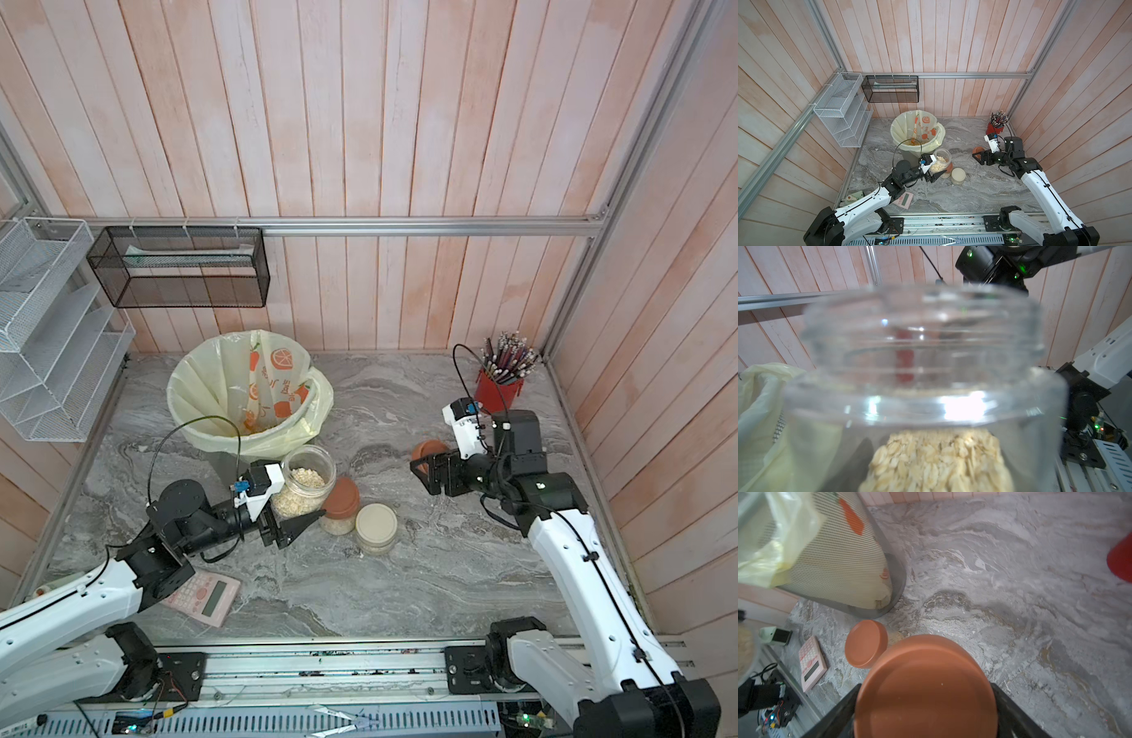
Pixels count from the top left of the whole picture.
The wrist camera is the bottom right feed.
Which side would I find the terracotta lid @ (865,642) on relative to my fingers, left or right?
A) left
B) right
A) left
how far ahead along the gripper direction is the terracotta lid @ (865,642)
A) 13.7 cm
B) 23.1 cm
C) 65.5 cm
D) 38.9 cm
A) 13.7 cm
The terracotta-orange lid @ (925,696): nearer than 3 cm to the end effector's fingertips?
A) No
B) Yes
B) Yes
